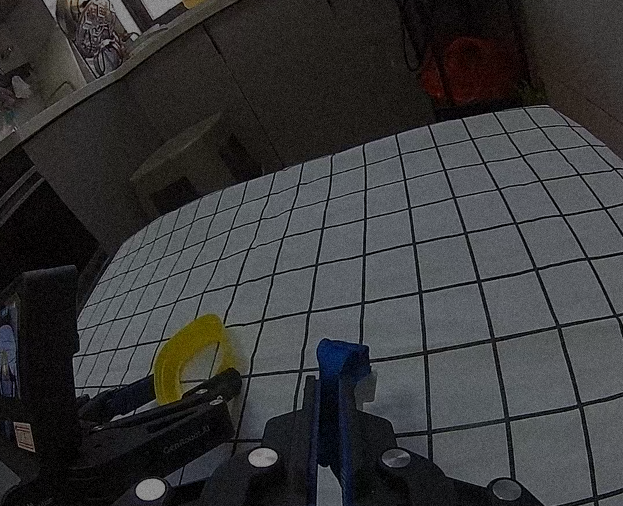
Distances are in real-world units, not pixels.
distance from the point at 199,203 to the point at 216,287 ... 19.3 cm
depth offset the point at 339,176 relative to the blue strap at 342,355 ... 25.2 cm
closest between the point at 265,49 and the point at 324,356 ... The point at 324,356
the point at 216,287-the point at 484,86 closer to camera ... The point at 216,287
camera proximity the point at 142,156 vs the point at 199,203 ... The point at 199,203
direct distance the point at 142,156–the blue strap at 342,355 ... 113.1 cm
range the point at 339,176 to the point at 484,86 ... 45.2 cm
